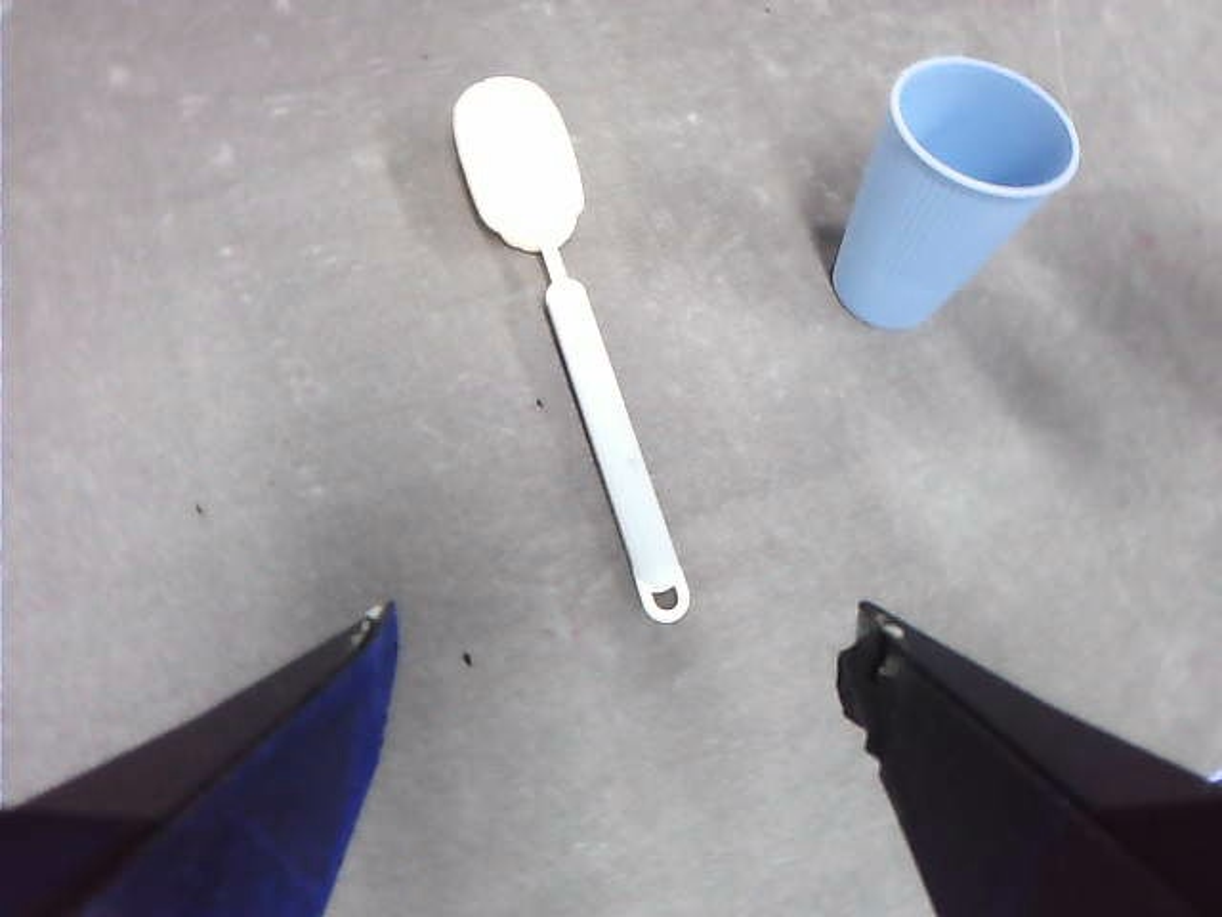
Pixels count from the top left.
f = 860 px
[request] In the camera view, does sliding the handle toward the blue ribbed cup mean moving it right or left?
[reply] right
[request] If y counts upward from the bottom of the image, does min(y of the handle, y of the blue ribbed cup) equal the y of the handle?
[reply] yes
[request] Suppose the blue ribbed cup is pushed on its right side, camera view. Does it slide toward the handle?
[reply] yes
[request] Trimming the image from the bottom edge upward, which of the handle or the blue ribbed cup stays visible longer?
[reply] the blue ribbed cup
